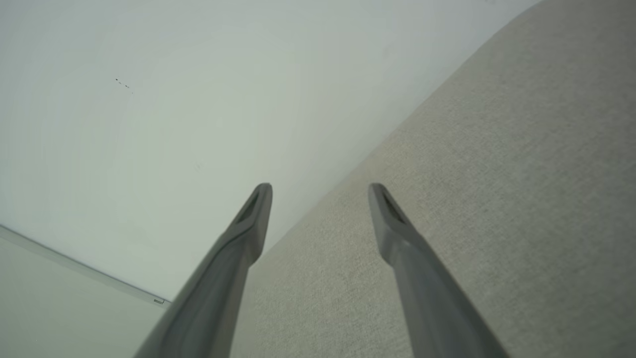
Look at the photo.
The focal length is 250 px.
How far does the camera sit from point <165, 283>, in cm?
92.1cm

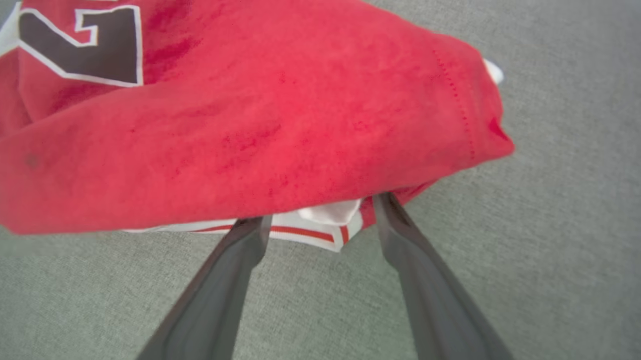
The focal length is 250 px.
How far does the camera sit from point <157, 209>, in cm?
7.9cm

